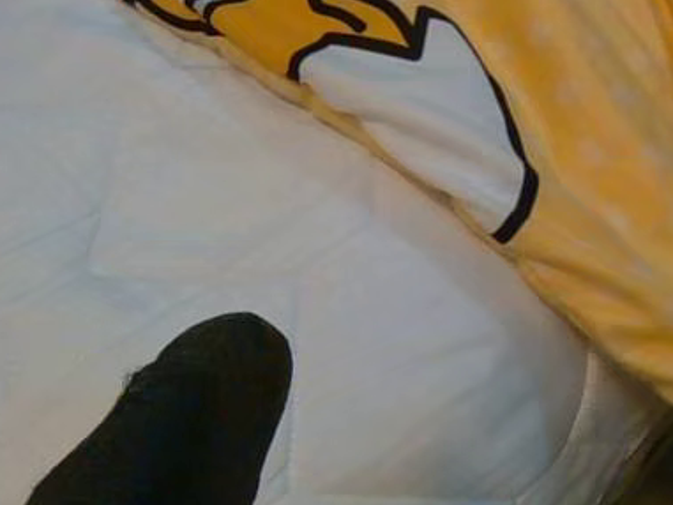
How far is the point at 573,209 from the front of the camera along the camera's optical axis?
0.292 meters

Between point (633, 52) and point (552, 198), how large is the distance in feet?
0.283

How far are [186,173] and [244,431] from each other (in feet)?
0.892

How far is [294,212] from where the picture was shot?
324 mm

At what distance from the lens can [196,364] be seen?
0.086 metres

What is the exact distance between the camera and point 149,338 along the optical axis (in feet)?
1.008

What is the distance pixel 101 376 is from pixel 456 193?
0.534ft

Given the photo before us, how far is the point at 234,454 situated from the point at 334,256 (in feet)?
0.751

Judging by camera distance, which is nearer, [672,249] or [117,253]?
[672,249]

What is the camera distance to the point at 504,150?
0.299 metres

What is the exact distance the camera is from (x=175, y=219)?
0.335 metres

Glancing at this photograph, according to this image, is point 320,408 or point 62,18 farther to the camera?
point 62,18

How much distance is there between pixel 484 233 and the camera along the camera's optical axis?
295mm

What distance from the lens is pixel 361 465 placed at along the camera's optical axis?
0.901ft

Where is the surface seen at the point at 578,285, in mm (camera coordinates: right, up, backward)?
(99, -13, -284)

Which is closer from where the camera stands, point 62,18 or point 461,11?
point 461,11

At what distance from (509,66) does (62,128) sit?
8.62 inches

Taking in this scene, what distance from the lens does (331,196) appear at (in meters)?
0.325

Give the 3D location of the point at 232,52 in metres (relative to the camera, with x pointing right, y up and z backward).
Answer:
(-0.048, 0.094, -0.353)

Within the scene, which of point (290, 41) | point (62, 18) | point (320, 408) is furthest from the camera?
point (62, 18)

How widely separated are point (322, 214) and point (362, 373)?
7.5cm

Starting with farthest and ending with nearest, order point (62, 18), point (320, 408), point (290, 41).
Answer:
point (62, 18) > point (290, 41) > point (320, 408)

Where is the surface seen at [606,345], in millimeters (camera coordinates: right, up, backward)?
(109, -37, -278)
